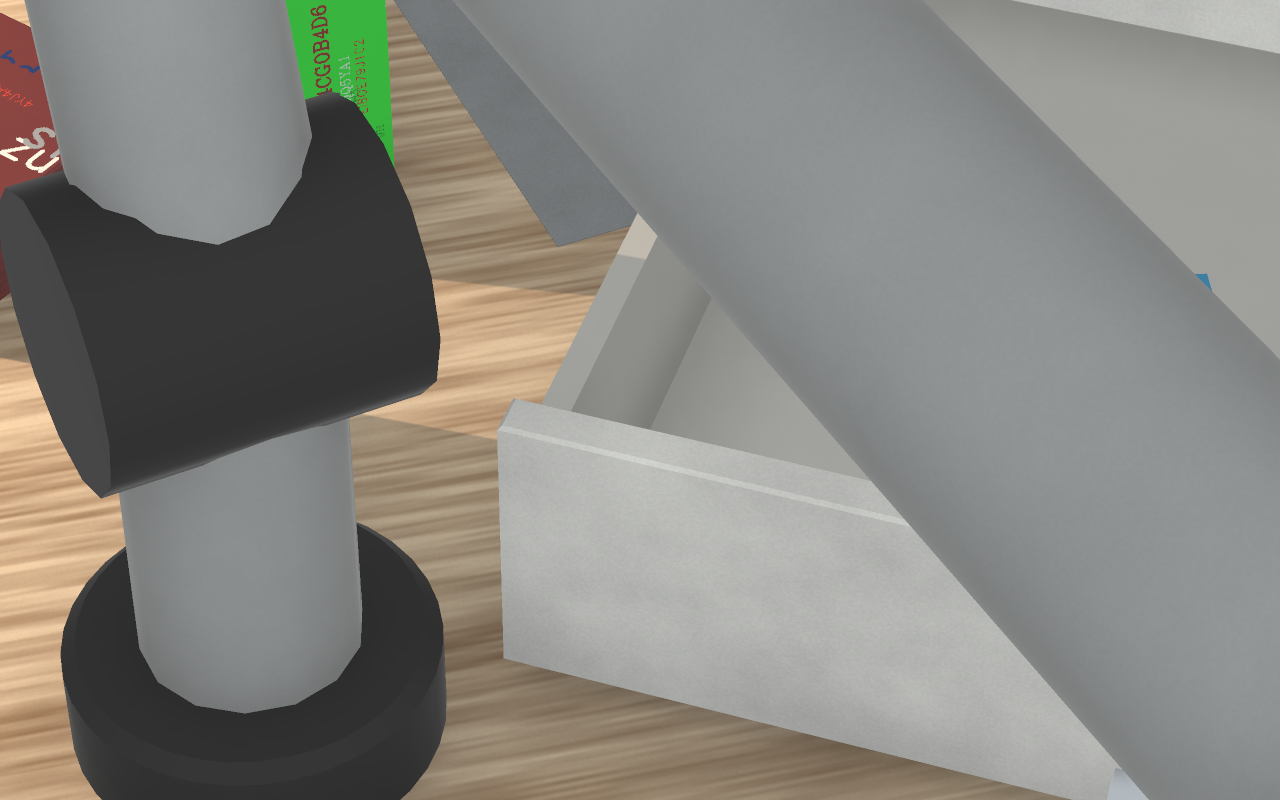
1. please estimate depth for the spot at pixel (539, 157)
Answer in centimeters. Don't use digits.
one hundred ten centimetres
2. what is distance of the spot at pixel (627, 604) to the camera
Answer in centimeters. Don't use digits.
ninety-one centimetres
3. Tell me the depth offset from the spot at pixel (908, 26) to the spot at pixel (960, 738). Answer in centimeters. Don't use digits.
thirty-five centimetres
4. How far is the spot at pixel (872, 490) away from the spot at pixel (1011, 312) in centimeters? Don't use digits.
thirty-five centimetres
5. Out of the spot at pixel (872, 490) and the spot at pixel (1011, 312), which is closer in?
the spot at pixel (1011, 312)
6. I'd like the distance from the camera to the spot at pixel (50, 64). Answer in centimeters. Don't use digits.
seventy-nine centimetres
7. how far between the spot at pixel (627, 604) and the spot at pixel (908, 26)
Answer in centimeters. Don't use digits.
thirty-eight centimetres
